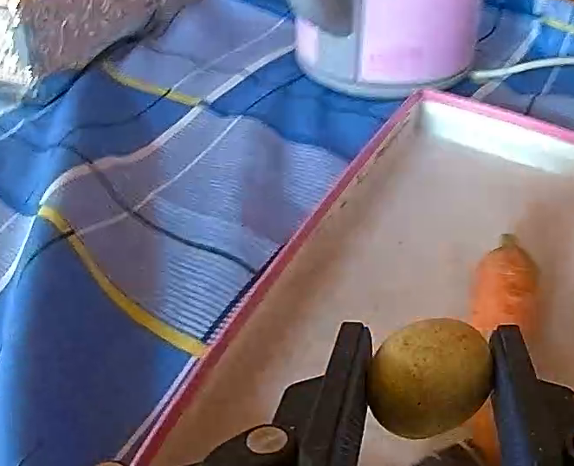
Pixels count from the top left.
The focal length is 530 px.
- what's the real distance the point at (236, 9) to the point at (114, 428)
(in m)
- 0.408 metres
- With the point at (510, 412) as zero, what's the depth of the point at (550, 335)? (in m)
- 0.129 metres
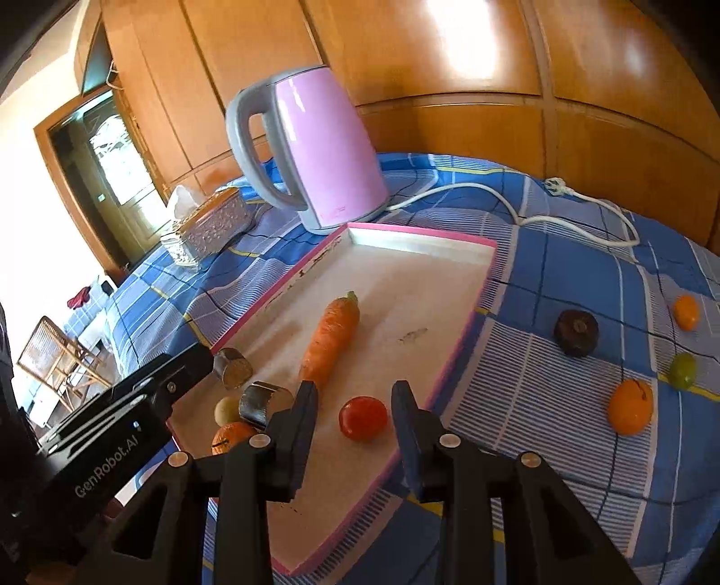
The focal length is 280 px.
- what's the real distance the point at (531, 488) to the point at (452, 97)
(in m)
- 0.496 metres
